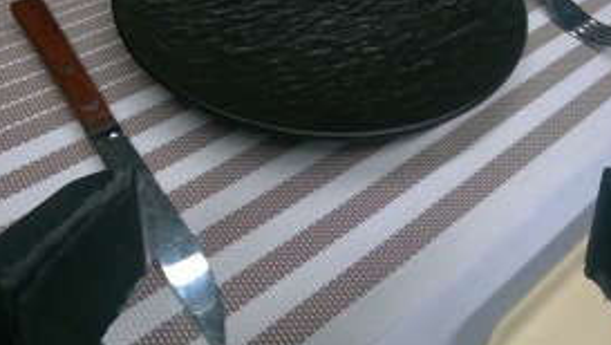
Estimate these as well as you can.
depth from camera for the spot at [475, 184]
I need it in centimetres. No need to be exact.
It's about 21 centimetres away.
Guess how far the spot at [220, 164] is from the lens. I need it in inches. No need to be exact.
About 8 inches from the camera.
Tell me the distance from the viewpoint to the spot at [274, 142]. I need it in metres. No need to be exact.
The spot at [274, 142] sits about 0.21 metres away.
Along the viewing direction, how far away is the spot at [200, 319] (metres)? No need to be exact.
About 0.17 metres.
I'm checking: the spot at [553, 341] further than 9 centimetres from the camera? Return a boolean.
True
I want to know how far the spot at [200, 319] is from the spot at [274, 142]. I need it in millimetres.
81 millimetres
